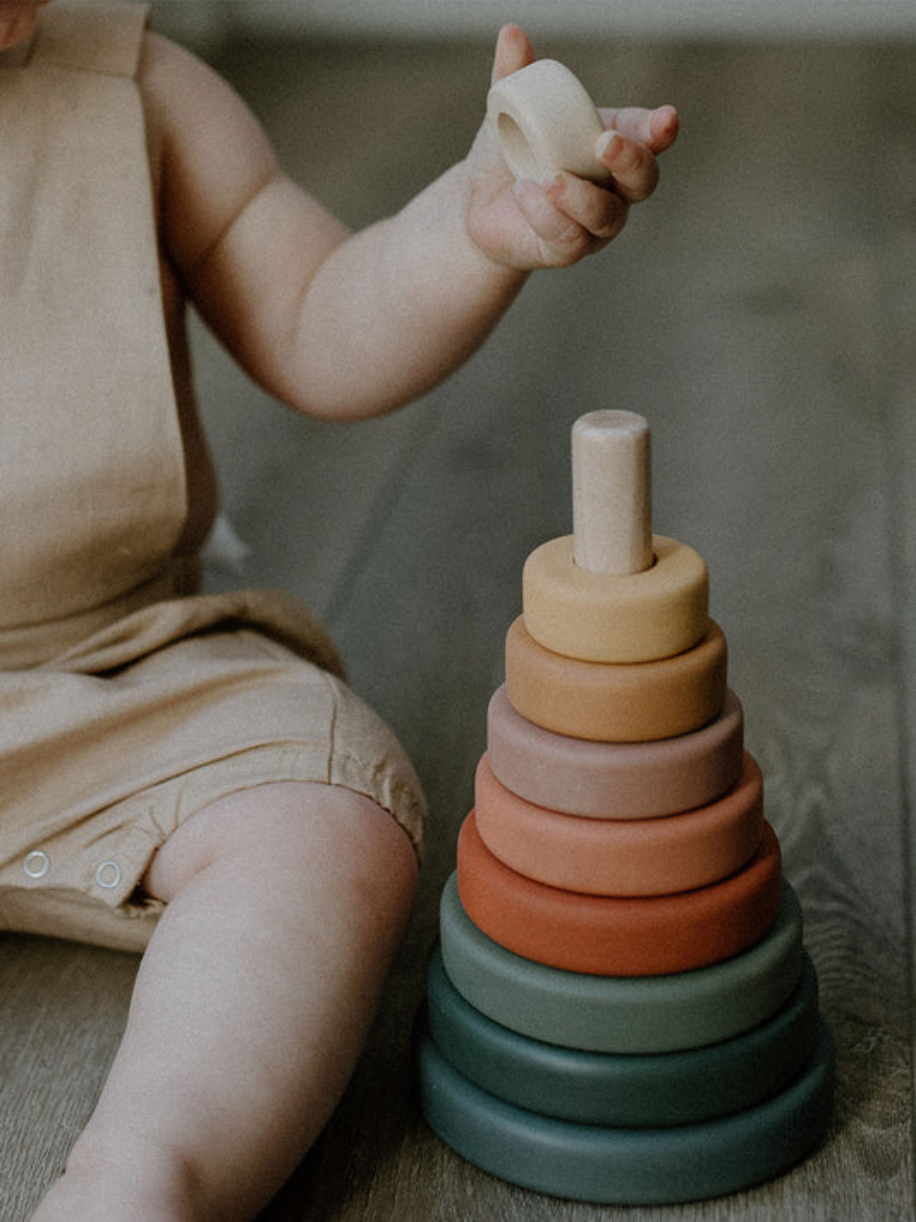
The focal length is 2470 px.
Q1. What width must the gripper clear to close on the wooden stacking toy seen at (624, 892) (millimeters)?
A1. It measures about 83 millimeters.

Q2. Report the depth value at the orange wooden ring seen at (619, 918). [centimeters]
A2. Depth: 58.8 centimeters.

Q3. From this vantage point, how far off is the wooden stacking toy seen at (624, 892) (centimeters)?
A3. Somewhere near 59.1 centimeters.

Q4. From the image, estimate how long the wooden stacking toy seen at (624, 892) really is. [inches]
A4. 7.4 inches, roughly.

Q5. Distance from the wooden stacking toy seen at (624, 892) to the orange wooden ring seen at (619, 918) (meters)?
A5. Straight line: 0.007 meters.

